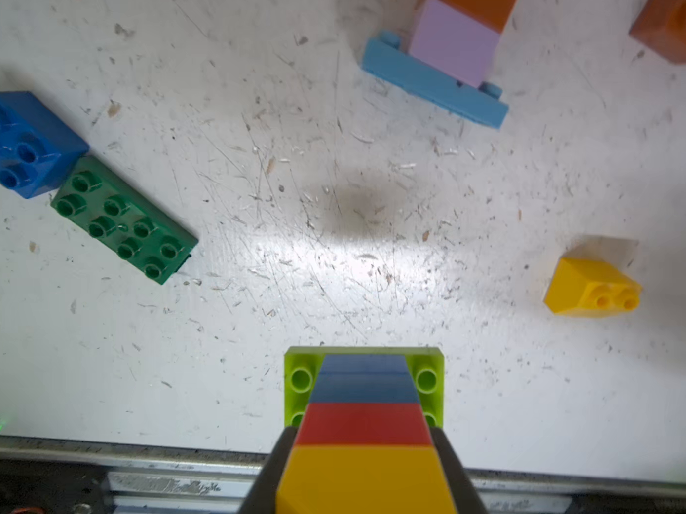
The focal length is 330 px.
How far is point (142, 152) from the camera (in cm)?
16.7
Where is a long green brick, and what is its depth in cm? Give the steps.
Location: (96, 200)
Endpoints: (106, 245), (142, 195)
Size in the image = sqrt((142 - 106)**2 + (245 - 195)**2) = 62 px
True size ~ 3.4 cm
Depth = focal length * true size / size in the image = 330 * 3.4 / 62 = 18.1 cm
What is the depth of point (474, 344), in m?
0.228
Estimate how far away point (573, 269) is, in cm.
19.2
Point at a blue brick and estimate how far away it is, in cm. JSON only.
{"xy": [15, 138], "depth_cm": 14.4}
